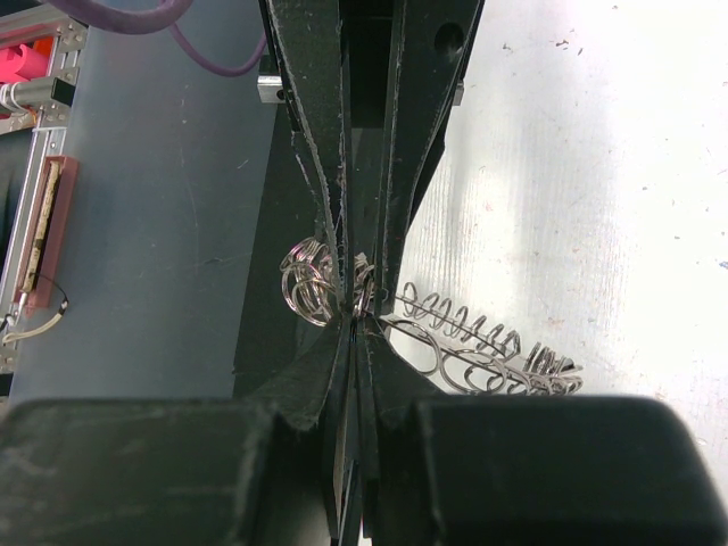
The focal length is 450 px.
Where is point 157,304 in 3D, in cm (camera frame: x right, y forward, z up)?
(-22.8, 49.7, -3.7)

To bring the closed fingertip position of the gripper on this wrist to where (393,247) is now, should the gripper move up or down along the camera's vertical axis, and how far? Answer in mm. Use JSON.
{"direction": "up", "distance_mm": 26}

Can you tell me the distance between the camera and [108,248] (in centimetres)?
54.8

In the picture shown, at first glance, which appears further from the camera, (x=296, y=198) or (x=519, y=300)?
(x=296, y=198)

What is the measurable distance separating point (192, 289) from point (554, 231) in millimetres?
358

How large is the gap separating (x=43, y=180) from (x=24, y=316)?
18.2 cm

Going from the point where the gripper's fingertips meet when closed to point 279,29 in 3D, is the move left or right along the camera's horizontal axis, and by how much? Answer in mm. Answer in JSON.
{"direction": "left", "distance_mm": 18}

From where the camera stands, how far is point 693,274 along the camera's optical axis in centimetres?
28.9

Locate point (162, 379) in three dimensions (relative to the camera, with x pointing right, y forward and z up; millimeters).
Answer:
(-214, 478, -116)

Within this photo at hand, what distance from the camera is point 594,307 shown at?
12.25 inches

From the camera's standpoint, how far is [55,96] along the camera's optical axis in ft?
2.02

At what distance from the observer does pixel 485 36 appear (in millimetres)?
375

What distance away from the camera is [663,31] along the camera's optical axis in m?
0.32

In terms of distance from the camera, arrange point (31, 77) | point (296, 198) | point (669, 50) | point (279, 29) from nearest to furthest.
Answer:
point (279, 29) → point (669, 50) → point (296, 198) → point (31, 77)

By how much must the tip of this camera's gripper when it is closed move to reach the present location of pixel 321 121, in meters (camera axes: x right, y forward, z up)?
(-0.008, -0.026, 0.060)

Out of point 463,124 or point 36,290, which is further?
point 36,290

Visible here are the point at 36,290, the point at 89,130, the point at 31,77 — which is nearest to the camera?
the point at 36,290

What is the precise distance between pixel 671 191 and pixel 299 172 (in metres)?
0.31

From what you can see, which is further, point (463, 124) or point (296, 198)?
point (296, 198)

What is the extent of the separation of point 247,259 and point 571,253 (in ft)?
0.97

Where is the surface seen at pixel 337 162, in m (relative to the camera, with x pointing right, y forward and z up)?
(-0.007, 0.128, 0.031)

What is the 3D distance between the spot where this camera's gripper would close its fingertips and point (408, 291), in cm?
22.7

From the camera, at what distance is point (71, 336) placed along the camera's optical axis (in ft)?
1.82

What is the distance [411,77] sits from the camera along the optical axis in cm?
11.9

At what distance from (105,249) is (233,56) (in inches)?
11.07

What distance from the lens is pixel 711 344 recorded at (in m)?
0.28

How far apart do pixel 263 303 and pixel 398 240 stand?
32.0 centimetres
